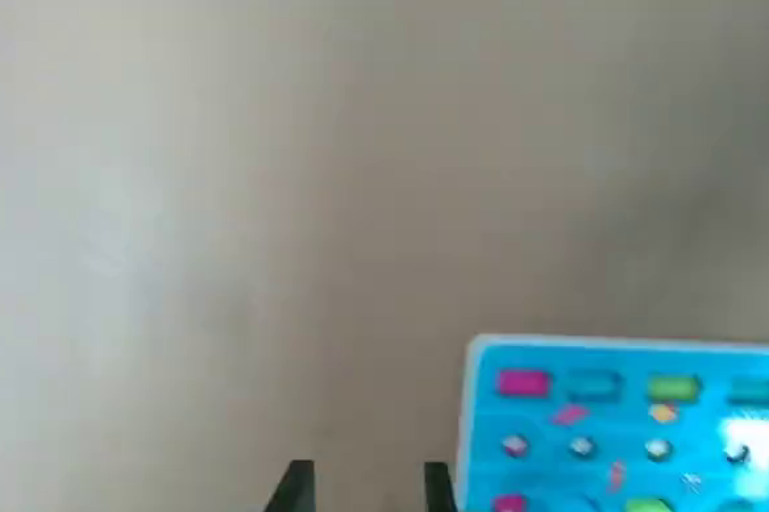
- Left/right offset of the toy board @ (660, 452) with respect to the end effector?
- Right 5.4 inches
- Is the gap between the fingertips and the pink block @ (528, 383) smaller than 2 inches? Write 1 for yes and 0 for no.
- 0
- How far ahead of the fingertips is the toy board @ (660, 452), measured along the gripper's pointing direction?
- Around 3.7 inches
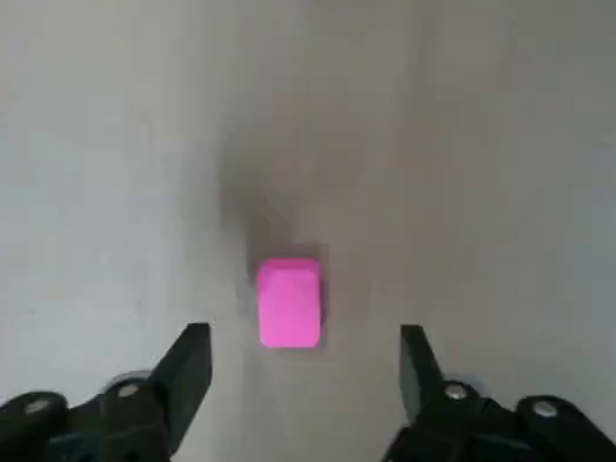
- Left/right offset of the pink block @ (288, 281) with respect to the end effector?
- Left 0.3 inches
- How far ahead of the fingertips is the pink block @ (288, 281), measured along the gripper's pointing direction?
- Around 0.8 inches
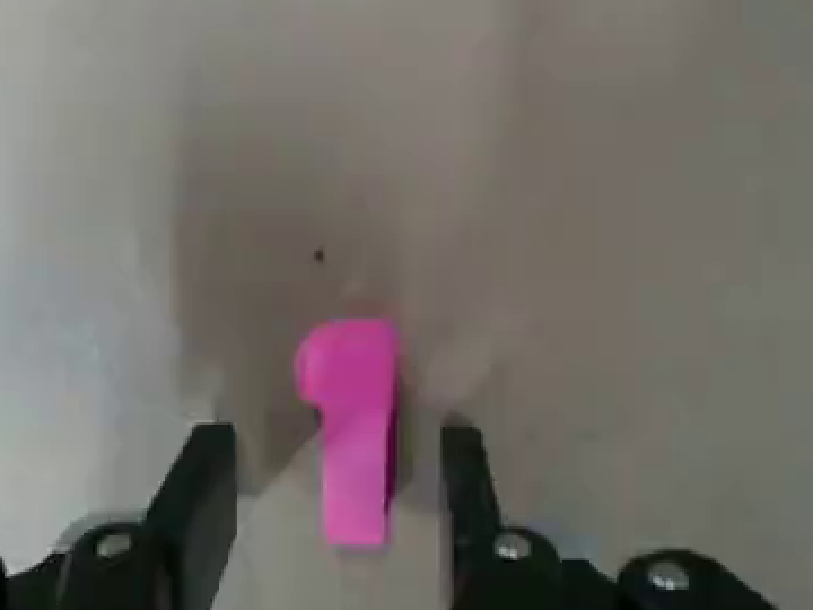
- Left/right offset of the pink block @ (348, 355) with respect to the end effector?
- Right 0.1 inches
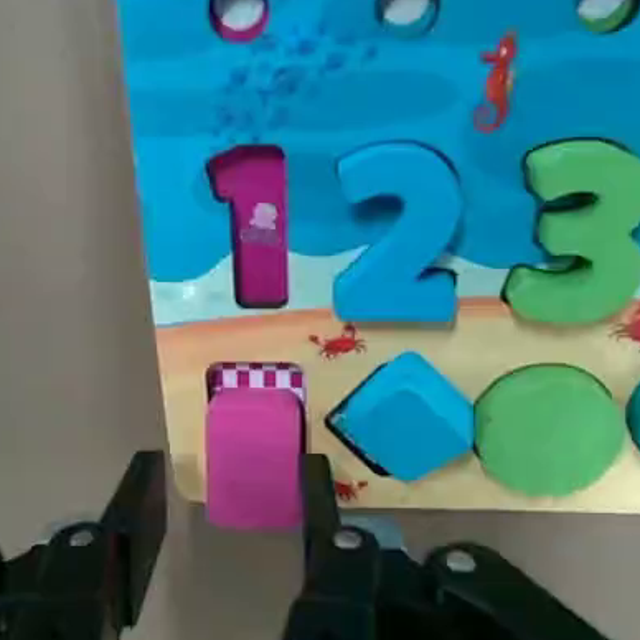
- Left/right offset of the toy board @ (462, 121) with respect to the end effector?
- Right 1.9 inches
